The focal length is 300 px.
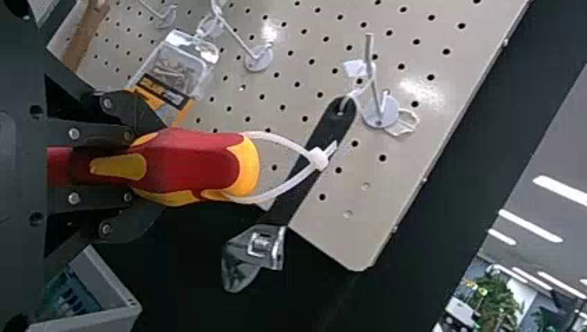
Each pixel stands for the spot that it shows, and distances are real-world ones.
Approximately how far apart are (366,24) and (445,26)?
0.249 ft

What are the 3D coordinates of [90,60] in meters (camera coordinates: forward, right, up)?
(0.443, -0.309, 0.156)

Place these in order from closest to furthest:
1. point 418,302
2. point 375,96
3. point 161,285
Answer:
point 375,96, point 418,302, point 161,285

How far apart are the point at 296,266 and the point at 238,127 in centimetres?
15.7

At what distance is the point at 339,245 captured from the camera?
0.26 meters

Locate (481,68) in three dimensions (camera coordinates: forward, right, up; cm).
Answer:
(26.3, 16.1, 8.5)

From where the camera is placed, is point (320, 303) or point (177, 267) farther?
point (177, 267)

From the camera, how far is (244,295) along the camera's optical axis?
0.29 meters

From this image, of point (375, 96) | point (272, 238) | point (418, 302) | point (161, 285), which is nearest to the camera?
point (272, 238)

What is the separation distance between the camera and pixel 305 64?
321mm

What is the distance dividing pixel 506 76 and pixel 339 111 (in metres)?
0.19

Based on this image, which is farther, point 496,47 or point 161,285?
point 161,285

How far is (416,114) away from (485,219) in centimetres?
11.1

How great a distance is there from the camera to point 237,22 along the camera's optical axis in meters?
0.37

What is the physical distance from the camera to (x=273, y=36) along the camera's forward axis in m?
0.34

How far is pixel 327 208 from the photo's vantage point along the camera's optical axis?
0.28 metres

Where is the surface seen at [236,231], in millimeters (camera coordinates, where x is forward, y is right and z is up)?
(308, -64, -69)

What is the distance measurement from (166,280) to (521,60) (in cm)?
41.8

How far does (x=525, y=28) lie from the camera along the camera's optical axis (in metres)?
0.29

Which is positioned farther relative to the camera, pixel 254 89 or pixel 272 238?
pixel 254 89

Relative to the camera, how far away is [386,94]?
0.28m

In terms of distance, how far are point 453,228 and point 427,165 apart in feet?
0.21

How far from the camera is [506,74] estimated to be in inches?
11.28
